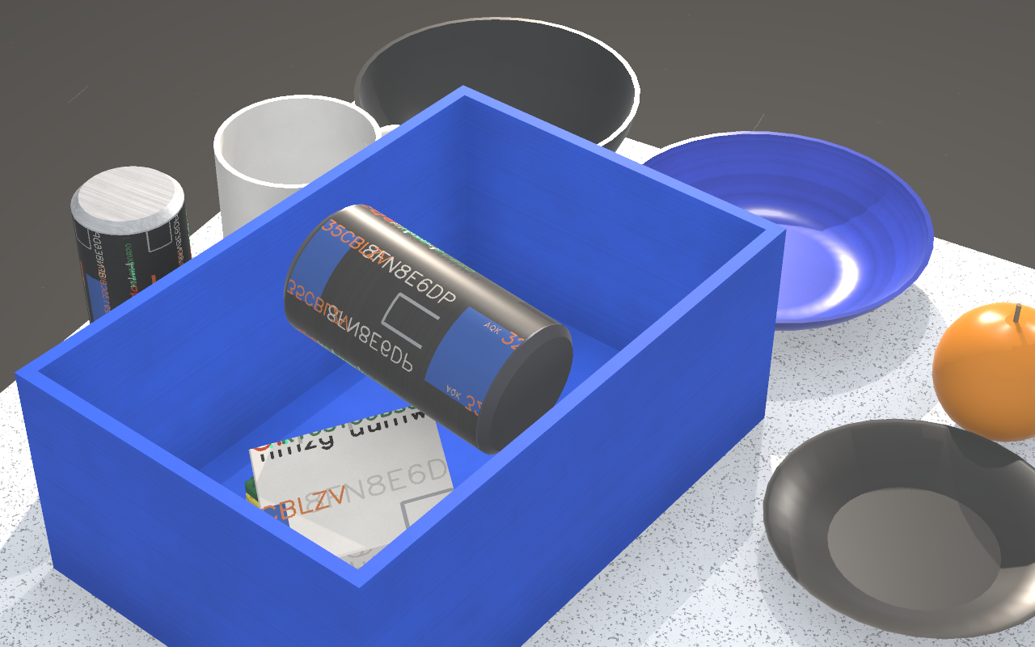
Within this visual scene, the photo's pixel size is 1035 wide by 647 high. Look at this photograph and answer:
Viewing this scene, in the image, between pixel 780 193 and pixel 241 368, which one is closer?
pixel 241 368

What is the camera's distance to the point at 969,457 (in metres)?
0.96

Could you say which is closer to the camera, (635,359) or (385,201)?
(635,359)

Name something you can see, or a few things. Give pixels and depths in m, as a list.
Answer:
- can (427,327): 0.847 m

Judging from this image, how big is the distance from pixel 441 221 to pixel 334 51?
1626 mm

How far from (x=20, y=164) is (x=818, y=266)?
5.060 feet

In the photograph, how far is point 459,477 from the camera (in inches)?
37.96

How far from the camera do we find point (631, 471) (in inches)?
35.48

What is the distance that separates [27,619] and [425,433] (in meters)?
0.20

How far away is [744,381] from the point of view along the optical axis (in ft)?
3.16

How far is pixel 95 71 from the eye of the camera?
101.89 inches

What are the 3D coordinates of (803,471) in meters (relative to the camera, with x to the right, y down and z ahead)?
(0.138, 0.072, 0.950)

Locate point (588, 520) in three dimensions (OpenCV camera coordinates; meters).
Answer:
(0.032, 0.089, 0.886)

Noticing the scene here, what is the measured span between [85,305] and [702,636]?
4.728 ft

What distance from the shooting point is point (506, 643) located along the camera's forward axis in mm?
870

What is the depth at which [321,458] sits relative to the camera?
34.68 inches

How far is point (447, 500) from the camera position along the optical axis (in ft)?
2.57

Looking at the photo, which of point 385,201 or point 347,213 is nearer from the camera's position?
point 347,213
